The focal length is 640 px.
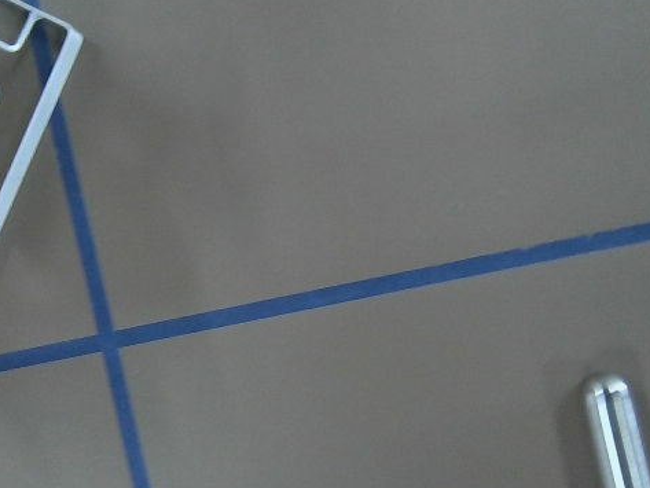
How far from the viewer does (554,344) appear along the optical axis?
1.121ft

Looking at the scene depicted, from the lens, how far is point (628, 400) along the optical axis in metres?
0.339

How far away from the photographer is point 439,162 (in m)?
0.346

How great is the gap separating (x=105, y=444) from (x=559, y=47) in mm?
328

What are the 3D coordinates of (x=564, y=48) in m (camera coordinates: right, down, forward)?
(0.124, -0.102, 0.345)

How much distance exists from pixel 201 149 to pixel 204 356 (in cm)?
11.5

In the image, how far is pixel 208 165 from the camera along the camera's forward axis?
35.2cm

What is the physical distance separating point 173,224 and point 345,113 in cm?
11.3

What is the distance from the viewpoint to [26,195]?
1.170 feet

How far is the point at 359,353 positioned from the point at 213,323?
0.268ft

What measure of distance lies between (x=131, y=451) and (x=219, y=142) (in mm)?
181

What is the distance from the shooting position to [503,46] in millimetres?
346

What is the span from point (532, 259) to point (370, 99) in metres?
0.120

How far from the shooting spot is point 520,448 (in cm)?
34.1

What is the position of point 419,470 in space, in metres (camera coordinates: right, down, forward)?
(0.051, 0.122, 0.343)

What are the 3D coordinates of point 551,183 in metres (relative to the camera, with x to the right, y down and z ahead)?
(0.118, -0.031, 0.343)

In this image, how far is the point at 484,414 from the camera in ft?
1.124

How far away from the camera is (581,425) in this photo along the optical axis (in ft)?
1.116
